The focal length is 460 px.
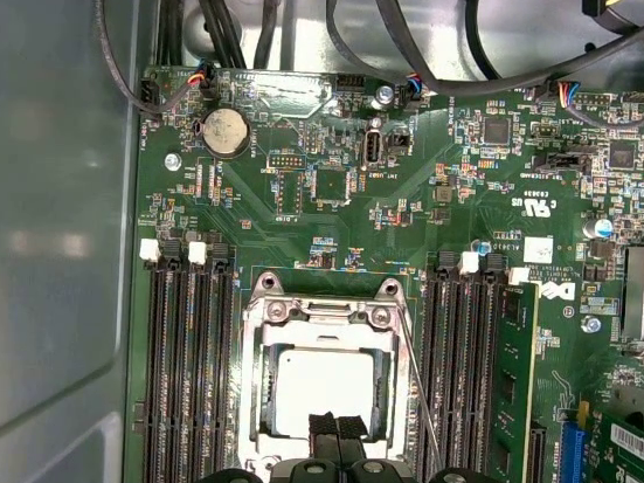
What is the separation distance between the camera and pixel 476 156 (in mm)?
213

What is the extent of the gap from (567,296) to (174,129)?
19.5cm

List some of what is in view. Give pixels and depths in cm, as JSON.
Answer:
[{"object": "cpu cover", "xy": [325, 319], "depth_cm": 20.4}, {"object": "motherboard", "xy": [319, 191], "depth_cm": 21.1}]

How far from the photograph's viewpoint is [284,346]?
20.4 centimetres

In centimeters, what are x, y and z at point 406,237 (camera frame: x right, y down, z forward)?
(3.8, -0.1, 21.2)

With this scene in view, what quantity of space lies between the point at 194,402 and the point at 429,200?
0.141m

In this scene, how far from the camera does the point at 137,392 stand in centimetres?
20.6

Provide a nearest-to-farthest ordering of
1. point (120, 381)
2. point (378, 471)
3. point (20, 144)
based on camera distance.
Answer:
1. point (378, 471)
2. point (20, 144)
3. point (120, 381)

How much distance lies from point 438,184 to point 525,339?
76mm

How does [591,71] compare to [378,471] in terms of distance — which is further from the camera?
[591,71]

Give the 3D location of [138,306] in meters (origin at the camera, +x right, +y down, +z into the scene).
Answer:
(-0.084, 0.030, 0.207)

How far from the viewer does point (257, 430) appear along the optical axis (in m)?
0.203

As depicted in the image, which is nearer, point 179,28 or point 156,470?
point 156,470

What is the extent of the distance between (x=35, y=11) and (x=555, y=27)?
22.3cm

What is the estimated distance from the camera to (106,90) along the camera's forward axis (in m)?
0.182

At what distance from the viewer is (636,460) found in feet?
0.556

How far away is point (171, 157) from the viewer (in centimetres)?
20.8

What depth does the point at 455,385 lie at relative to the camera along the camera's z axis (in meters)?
0.208
